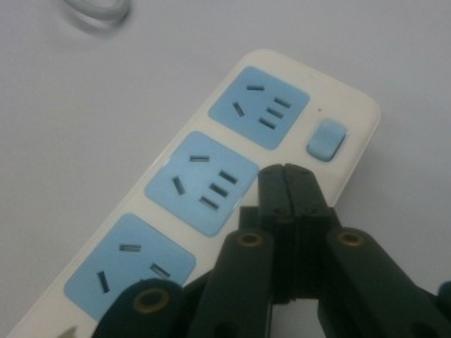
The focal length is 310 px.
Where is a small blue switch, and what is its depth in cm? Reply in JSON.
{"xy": [326, 140], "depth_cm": 12.5}
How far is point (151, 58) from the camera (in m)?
0.182
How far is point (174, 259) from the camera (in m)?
0.107
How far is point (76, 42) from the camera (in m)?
0.186
